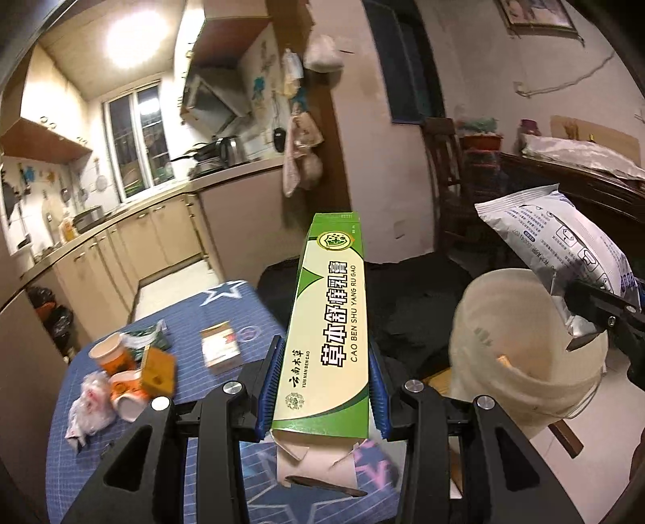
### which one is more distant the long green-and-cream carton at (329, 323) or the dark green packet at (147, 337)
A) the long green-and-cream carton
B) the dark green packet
B

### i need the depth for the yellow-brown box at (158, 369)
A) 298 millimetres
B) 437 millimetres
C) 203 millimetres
A

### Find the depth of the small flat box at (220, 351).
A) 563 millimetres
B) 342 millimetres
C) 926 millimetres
B

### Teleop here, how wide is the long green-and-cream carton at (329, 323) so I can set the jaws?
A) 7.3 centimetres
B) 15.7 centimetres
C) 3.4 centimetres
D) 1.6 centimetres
C

